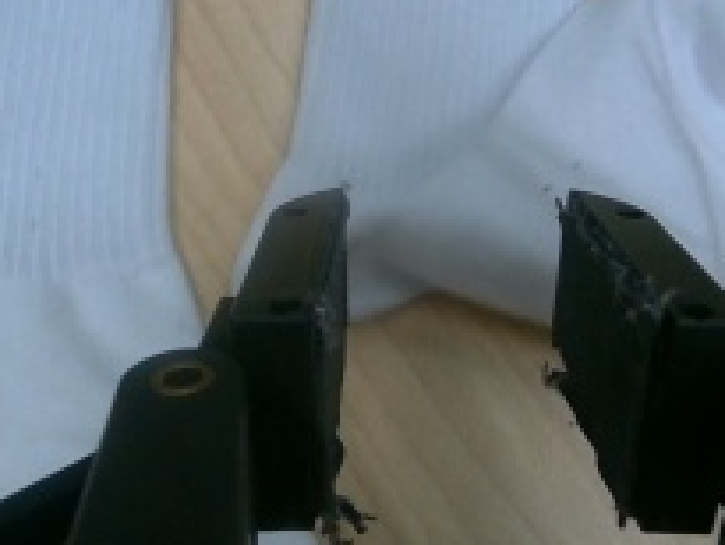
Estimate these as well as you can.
Question: What's the depth to the spot at pixel (x=461, y=323)? Give it in m. Roughly is fine.
Answer: 0.17 m.

Question: What's the depth to the folded sock at pixel (x=549, y=97)? Give it in m. Roughly is fine.
Answer: 0.18 m.

Question: What's the depth to the spot at pixel (x=627, y=263)? Give it in m. Roughly is fine.
Answer: 0.08 m.

Question: What's the depth to the spot at pixel (x=309, y=100)? Give it in m. Roughly is fine.
Answer: 0.18 m.

Question: What's the depth to the spot at pixel (x=143, y=203)? Give it in m. Roughly is fine.
Answer: 0.16 m.

Question: What's the depth to the spot at pixel (x=143, y=175)? Give it in m. Roughly is fine.
Answer: 0.16 m.

Question: Roughly how far is the spot at pixel (x=627, y=263) from the folded sock at pixel (x=549, y=97) in the actual scene? Give it in m. Roughly is fine.
Answer: 0.11 m.

Question: Has the spot at pixel (x=213, y=260) got more than 0.3 m of space between it and the camera?
Answer: No.

